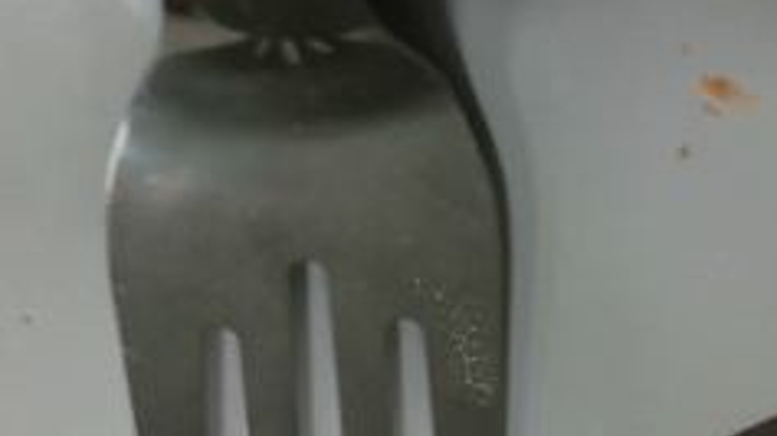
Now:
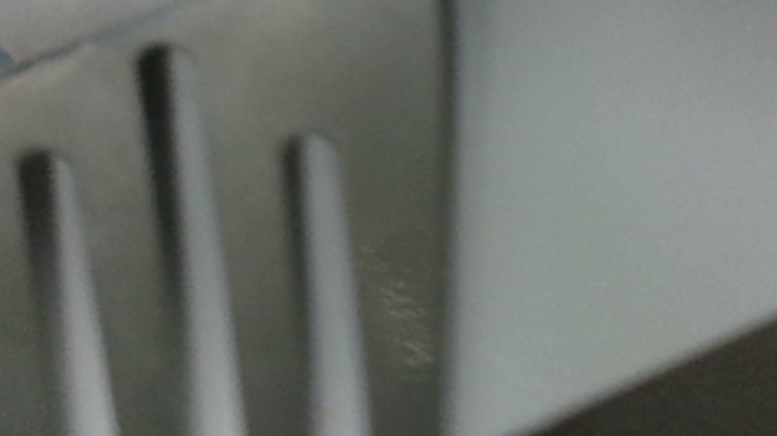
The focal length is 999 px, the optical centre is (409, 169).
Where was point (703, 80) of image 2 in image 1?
[750, 221]
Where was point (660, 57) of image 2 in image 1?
[718, 206]
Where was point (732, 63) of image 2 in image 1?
[771, 209]
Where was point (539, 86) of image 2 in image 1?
[630, 228]
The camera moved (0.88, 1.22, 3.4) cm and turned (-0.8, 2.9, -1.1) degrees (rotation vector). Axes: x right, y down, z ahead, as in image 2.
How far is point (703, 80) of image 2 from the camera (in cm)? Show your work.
In image 1: (750, 221)
Lens distortion: small
Corrected for the turn = (750, 221) rotated by (0.8, -2.9, 1.1) degrees = (693, 212)
Disparity in y = 212 - 80 = 132 px
Pixels from centre = 212 - 169 = 43 px
Depth = (focal length * move down - pixels from centre * move ahead) / disparity = (999 * 1.22 - 43 * 3.4) / 132 = (1218.78 - 146.2) / 132 = 1072.58 / 132 = 8.1 cm
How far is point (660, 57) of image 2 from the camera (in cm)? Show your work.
In image 1: (718, 206)
Lens distortion: small
Corrected for the turn = (718, 206) rotated by (0.8, -2.9, 1.1) degrees = (663, 197)
Disparity in y = 197 - 57 = 140 px
Pixels from centre = 197 - 169 = 28 px
Depth = (focal length * move down - pixels from centre * move ahead) / disparity = (999 * 1.22 - 28 * 3.4) / 140 = (1218.78 - 95.2) / 140 = 1123.58 / 140 = 8.0 cm
